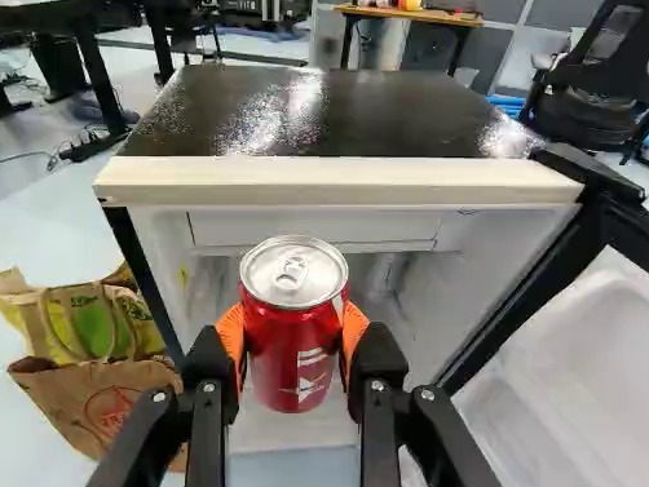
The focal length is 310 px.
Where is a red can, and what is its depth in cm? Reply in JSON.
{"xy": [291, 366], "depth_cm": 18.5}
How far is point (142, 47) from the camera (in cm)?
410.3
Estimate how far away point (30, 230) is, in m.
1.395
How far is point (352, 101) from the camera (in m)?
0.422
